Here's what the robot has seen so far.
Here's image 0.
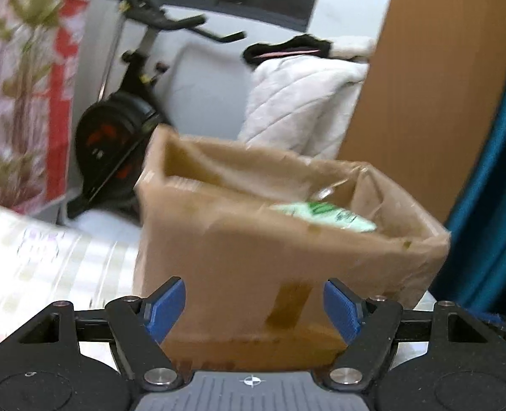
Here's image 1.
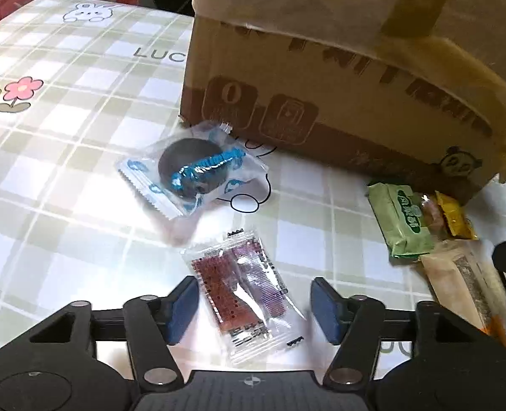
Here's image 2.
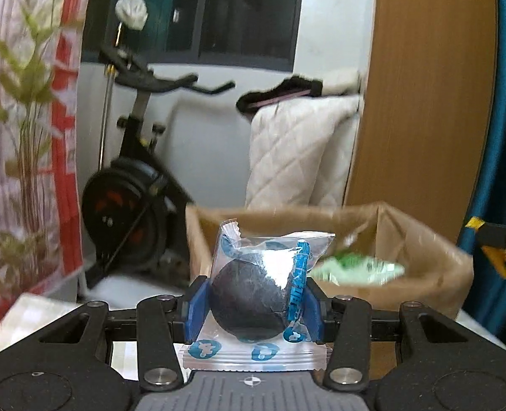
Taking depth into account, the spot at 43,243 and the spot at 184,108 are 35 inches apart.
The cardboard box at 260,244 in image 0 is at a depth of 9 inches.
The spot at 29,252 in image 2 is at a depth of 33 inches.
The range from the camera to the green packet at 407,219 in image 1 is 9 inches.
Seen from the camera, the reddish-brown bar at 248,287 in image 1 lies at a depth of 7 inches.
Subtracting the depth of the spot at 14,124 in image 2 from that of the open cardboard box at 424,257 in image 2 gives -13 inches.
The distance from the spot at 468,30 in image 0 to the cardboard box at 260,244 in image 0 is 27 inches.
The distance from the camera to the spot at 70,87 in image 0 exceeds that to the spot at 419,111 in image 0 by 12 inches.
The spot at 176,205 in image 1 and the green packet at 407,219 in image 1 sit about 7 inches from each other.
